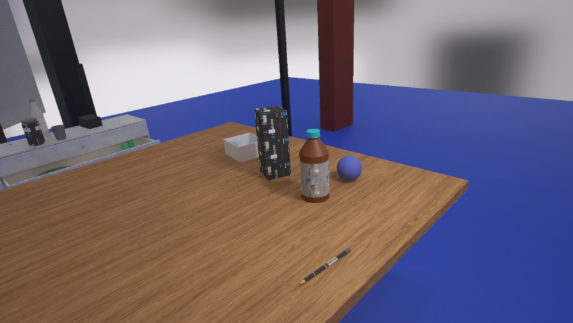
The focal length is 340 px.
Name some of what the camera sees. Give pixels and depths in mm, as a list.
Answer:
- box (273, 141): 901 mm
- bin (243, 150): 1065 mm
- ball (349, 168): 863 mm
- pencil (325, 266): 587 mm

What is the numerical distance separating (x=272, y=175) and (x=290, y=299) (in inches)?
17.48

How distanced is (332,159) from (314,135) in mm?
298

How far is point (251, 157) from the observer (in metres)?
1.09

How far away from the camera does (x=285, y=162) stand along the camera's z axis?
3.072ft

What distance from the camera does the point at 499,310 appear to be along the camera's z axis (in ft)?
4.19

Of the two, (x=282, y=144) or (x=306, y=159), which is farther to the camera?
(x=282, y=144)

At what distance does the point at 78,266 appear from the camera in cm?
63.9

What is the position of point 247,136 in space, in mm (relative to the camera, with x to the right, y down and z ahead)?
(-136, -86, 1183)

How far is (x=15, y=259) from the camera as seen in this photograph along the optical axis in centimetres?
67.4

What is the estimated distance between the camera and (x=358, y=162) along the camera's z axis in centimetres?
87.3

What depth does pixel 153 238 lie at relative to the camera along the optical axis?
71.1 centimetres

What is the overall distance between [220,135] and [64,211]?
2.047 feet

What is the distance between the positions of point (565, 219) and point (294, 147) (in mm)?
1611

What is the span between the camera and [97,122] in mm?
2194

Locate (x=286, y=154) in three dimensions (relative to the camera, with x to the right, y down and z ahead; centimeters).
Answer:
(0.1, -1.8, 93.0)

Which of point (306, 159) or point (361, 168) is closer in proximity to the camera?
point (306, 159)

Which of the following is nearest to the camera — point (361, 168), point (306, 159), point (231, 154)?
point (306, 159)
